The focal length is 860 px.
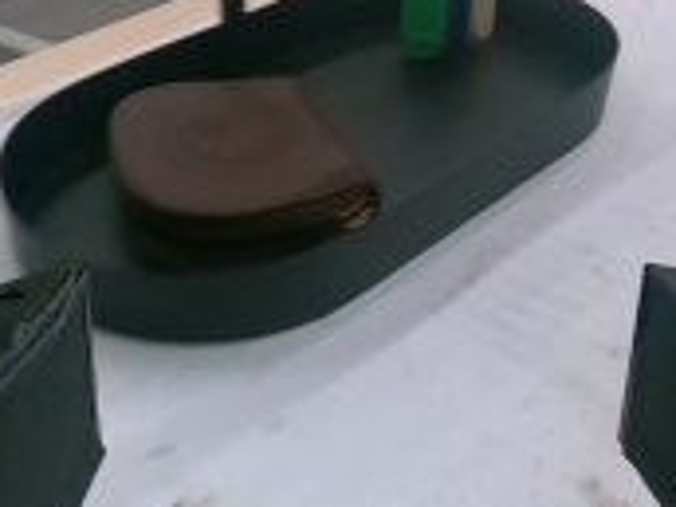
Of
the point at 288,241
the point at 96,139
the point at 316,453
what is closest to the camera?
the point at 316,453

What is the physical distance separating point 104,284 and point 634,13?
0.360 m

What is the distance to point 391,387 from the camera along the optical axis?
26.4cm

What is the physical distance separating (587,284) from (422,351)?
69mm

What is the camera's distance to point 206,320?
0.270m

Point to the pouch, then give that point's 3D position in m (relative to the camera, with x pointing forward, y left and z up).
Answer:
(229,170), at (0.297, 0.038, 0.028)

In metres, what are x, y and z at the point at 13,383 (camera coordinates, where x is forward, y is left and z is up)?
(0.079, 0.031, -0.012)

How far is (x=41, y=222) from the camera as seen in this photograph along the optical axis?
1.060 ft

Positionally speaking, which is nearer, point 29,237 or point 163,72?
point 29,237

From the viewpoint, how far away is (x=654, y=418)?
113 mm

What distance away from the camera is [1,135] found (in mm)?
385

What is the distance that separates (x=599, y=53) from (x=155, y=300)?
0.827ft

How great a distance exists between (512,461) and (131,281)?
0.126 metres

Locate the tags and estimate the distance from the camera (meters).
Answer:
(450, 1), 0.414 meters

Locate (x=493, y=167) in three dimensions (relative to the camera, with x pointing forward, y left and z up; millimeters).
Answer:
(327, -58, 32)

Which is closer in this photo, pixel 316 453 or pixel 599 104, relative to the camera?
pixel 316 453

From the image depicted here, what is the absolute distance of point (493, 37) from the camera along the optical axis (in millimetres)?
454

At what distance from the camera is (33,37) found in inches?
77.63

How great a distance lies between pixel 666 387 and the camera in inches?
4.23
